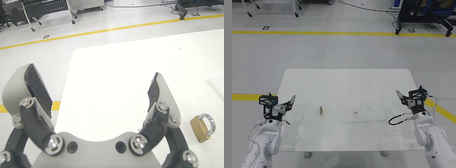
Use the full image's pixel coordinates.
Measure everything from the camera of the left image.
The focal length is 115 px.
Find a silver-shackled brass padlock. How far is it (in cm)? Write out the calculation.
Pixel: (201, 129)
Opposite edges: (198, 115), (209, 138)
Span in the image = sqrt((209 - 198)^2 + (138 - 115)^2) = 25 px
True span: about 4.3 cm
Depth = focal length * true span / span in the image = 115 * 4.3 / 25 = 19.8 cm
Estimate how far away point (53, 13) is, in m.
3.72
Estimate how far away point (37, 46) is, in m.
2.25
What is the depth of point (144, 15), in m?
2.33
